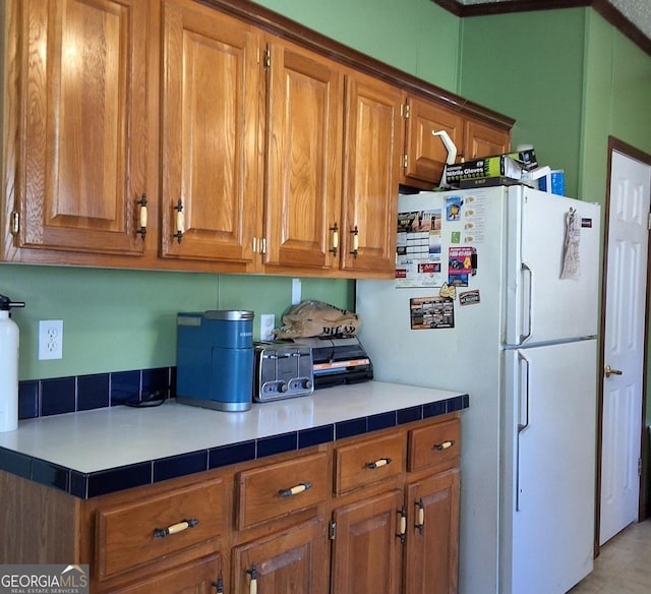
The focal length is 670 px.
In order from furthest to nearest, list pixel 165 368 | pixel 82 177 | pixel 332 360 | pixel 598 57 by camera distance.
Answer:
1. pixel 598 57
2. pixel 332 360
3. pixel 165 368
4. pixel 82 177

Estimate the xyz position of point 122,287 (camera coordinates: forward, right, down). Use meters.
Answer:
(2.15, -0.65, -0.03)

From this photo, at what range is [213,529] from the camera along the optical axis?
5.37ft

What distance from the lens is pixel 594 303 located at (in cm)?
311

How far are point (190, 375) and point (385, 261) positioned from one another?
3.17 ft

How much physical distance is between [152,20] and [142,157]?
0.38 meters

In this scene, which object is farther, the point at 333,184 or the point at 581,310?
the point at 581,310

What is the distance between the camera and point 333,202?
2.48 metres

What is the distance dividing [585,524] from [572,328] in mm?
926

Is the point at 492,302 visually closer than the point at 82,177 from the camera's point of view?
No

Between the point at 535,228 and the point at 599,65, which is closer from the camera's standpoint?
the point at 535,228

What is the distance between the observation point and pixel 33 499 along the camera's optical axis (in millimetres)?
1495

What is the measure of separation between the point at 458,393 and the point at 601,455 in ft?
4.33

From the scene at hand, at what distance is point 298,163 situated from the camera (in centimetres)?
233

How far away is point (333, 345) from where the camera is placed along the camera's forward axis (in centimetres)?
275

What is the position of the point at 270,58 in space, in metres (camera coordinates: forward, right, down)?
(2.20, -0.18, -0.78)

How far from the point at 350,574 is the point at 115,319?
1.09 meters

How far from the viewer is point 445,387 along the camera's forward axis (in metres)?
2.70

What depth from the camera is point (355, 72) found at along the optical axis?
2541 mm

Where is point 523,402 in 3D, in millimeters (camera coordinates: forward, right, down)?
(2543, 754, 401)

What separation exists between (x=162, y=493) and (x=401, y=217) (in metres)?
1.67

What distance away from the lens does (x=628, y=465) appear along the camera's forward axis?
384cm

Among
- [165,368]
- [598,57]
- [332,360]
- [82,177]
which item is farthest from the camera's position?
[598,57]
